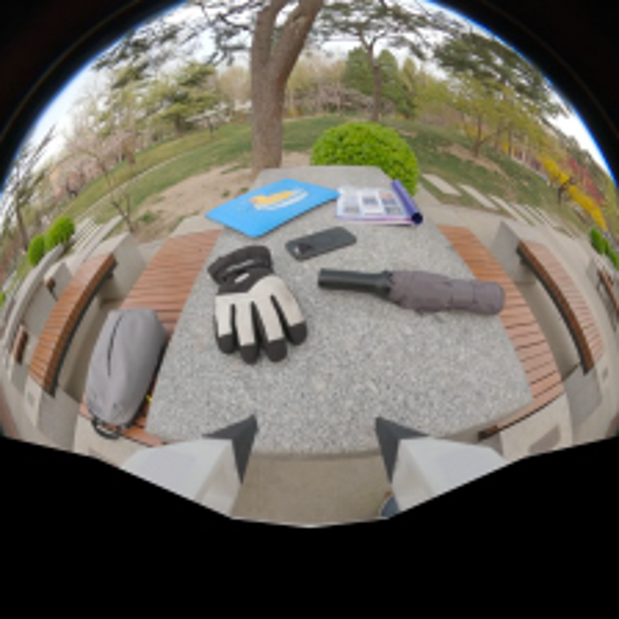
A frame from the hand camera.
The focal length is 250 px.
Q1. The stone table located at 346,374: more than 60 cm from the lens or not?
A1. no

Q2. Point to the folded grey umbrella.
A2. 415,288

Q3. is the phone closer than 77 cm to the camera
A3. yes

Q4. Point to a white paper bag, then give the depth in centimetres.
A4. no white paper bag visible

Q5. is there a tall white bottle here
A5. no

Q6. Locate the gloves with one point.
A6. 255,308

